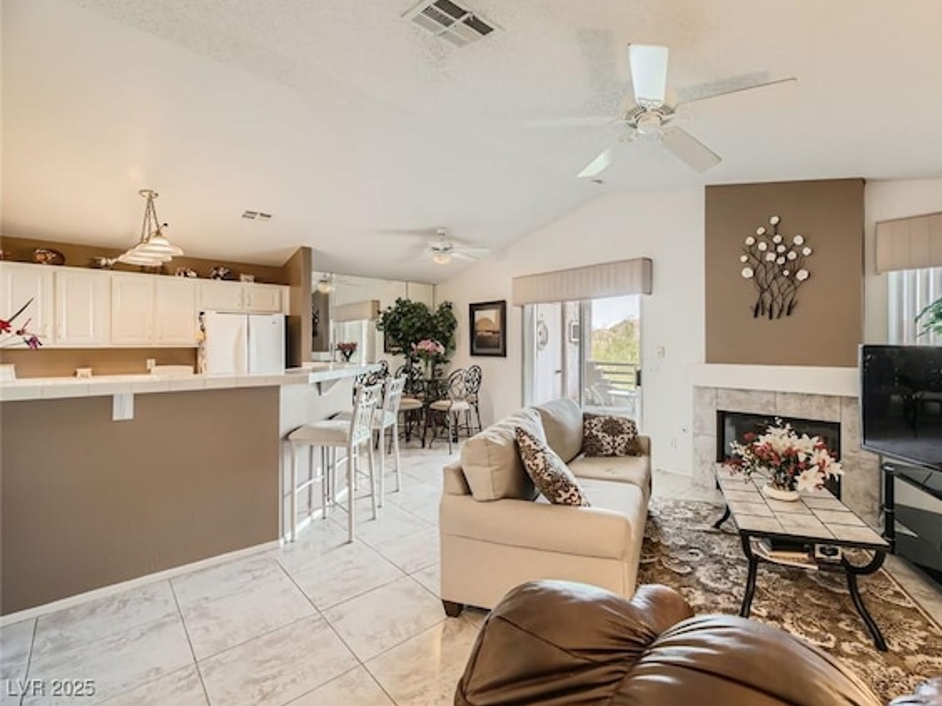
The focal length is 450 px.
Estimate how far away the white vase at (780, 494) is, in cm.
258.2
